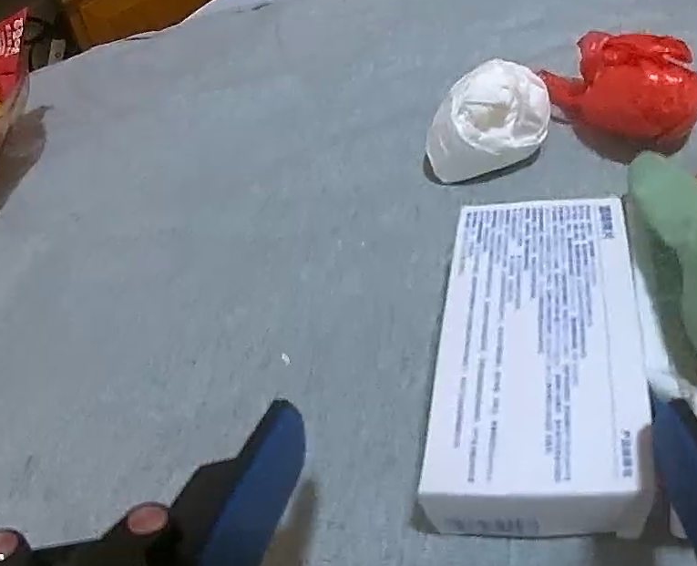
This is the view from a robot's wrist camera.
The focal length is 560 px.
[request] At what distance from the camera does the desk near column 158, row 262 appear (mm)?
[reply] 272 mm
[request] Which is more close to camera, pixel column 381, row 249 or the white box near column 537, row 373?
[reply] the white box near column 537, row 373
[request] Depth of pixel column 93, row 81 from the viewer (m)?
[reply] 0.557 m
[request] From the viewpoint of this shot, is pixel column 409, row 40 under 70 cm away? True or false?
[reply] true
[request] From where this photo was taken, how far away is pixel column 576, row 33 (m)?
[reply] 0.340 m
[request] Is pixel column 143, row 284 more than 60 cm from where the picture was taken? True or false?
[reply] false
